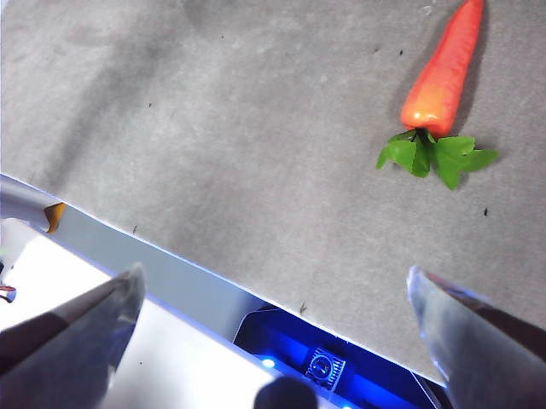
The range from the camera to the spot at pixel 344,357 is 91 cm.
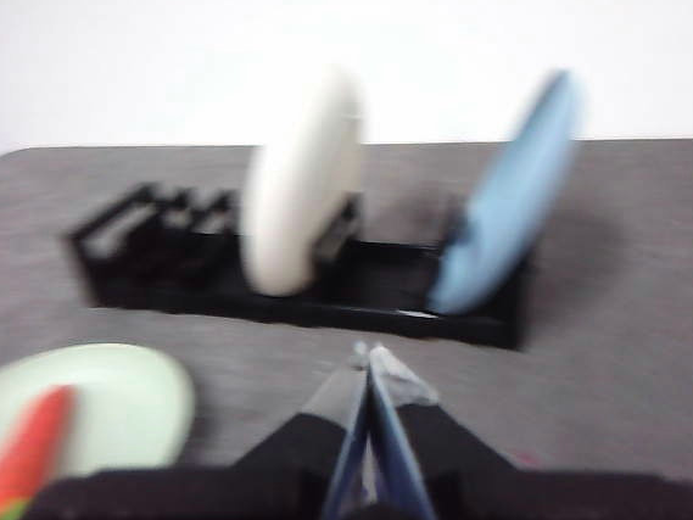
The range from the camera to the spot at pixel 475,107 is 75 cm.
